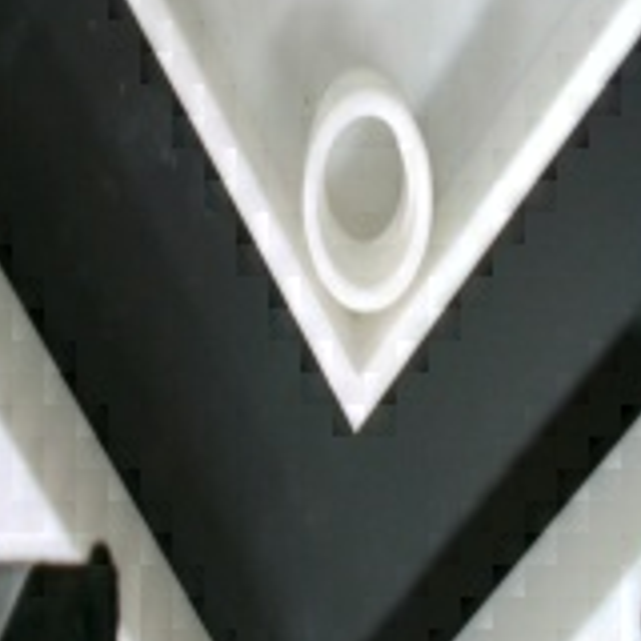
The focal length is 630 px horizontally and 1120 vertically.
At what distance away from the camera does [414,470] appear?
0.664 feet

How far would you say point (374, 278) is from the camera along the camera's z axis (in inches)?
6.48

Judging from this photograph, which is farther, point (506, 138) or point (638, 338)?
point (638, 338)

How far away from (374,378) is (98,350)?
0.09m

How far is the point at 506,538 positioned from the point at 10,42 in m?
0.17

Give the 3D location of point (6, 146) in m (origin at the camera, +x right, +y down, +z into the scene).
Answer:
(-0.089, -0.028, 0.181)

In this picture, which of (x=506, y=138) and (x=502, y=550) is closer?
(x=506, y=138)

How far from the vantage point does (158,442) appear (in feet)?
0.65

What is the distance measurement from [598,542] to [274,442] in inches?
3.90

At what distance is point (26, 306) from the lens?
0.623ft

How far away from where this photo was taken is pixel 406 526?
0.676 ft

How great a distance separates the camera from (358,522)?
0.674 ft

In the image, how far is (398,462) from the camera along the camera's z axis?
0.662 ft

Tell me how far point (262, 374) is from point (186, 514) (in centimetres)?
3.6

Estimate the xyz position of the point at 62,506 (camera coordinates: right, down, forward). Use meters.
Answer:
(-0.071, 0.029, 0.178)

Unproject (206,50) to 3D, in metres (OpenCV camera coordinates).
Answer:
(-0.030, -0.040, 0.164)

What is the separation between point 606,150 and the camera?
0.600 feet

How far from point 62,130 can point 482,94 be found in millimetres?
120

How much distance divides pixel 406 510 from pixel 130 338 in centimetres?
9.1

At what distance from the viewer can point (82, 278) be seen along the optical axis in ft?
0.62
